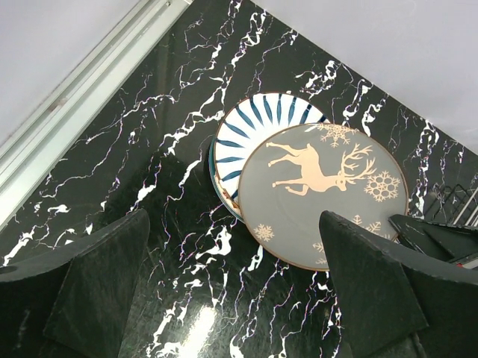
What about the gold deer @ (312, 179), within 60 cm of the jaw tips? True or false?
True
